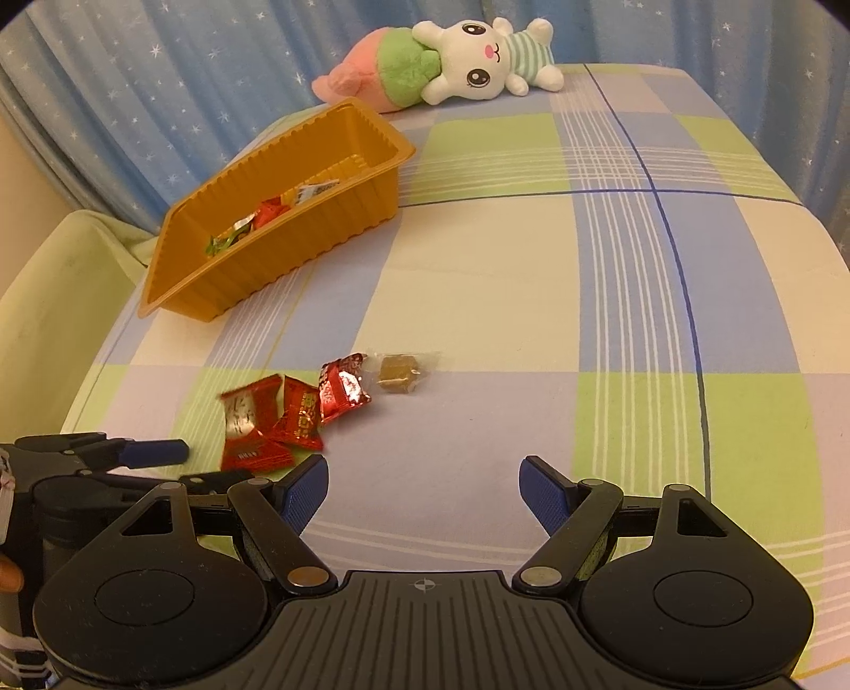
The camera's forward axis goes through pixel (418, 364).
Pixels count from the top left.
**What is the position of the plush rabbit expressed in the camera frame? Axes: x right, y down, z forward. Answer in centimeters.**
6.9, -38.2, 39.0

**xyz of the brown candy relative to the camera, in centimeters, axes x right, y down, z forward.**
-1.6, 0.2, 23.5

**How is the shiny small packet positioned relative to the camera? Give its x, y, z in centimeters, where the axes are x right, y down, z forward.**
-4.8, 1.2, 23.4

